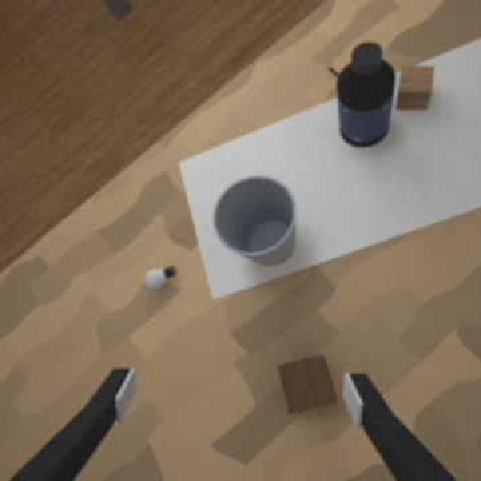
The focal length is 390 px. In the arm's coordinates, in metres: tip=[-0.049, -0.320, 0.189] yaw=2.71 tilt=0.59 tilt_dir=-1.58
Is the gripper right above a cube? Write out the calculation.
Cube: pixel (306, 384)
Spot straight below the gripper: (305, 376)
Gap right in the image ≈ 0.001 m
Gap up in the image ≈ -0.007 m
Image right, in the arm's axes = (cos(yaw), sin(yaw)) = (cos(2.71), sin(2.71)) = (-0.908, 0.418)
Image up, in the arm's axes = (-sin(yaw), cos(yaw)) = (-0.418, -0.908)
Move = gap right × image right + gap up × image up = 0.001 × (-0.908, 0.418) + (-0.007) × (-0.418, -0.908) = (0.002, 0.007) m
Target = tip + move = (-0.049, -0.320) + (0.002, 0.007) = (-0.047, -0.313) m
Length of the move = √(0.002² + 0.007²) = 0.007 m
Lined up (within 0.02 m)? 0.007 < 0.02, so yes
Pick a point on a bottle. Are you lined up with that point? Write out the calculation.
Bottle: pixel (365, 96)
Spot straight below the gripper: (305, 376)
Gap right in the image ≈ 0.078 m
Gap up in the image ≈ 0.283 m
Image right, in the arm's axes = (cos(yaw), sin(yaw)) = (cos(2.71), sin(2.71)) = (-0.908, 0.418)
Image up, in the arm's axes = (-sin(yaw), cos(yaw)) = (-0.418, -0.908)
Move = gap right × image right + gap up × image up = 0.078 × (-0.908, 0.418) + 0.283 × (-0.418, -0.908) = (-0.189, -0.224) m
Target = tip + move = (-0.049, -0.320) + (-0.189, -0.224) = (-0.238, -0.544) m
Length of the move = √((-0.189)² + (-0.224)²) = 0.293 m
Lined up (within 0.02 m)? 0.293 ≥ 0.02, so no
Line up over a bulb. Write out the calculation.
Bulb: pixel (159, 277)
Spot straight below the gripper: (305, 376)
Gap right in the image ≈ -0.184 m
Gap up in the image ≈ 0.116 m
Image right, in the arm's axes = (cos(yaw), sin(yaw)) = (cos(2.71), sin(2.71)) = (-0.908, 0.418)
Image up, in the arm's axes = (-sin(yaw), cos(yaw)) = (-0.418, -0.908)
Move = gap right × image right + gap up × image up = -0.184 × (-0.908, 0.418) + 0.116 × (-0.418, -0.908) = (0.119, -0.182) m
Target = tip + move = (-0.049, -0.320) + (0.119, -0.182) = (0.070, -0.502) m
Length of the move = √(0.119² + (-0.182)²) = 0.217 m
Lined up to begin with (within 0.02 m)? 0.217 ≥ 0.02, so no
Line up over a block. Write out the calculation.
Block: pixel (414, 87)
Spot straight below the gripper: (305, 376)
Gap right in the image ≈ 0.140 m
Gap up in the image ≈ 0.330 m
Image right, in the arm's axes = (cos(yaw), sin(yaw)) = (cos(2.71), sin(2.71)) = (-0.908, 0.418)
Image up, in the arm's axes = (-sin(yaw), cos(yaw)) = (-0.418, -0.908)
Move = gap right × image right + gap up × image up = 0.140 × (-0.908, 0.418) + 0.330 × (-0.418, -0.908) = (-0.265, -0.241) m
Target = tip + move = (-0.049, -0.320) + (-0.265, -0.241) = (-0.314, -0.561) m
Length of the move = √((-0.265)² + (-0.241)²) = 0.358 m
Lined up to begin with (within 0.02 m)? 0.358 ≥ 0.02, so no
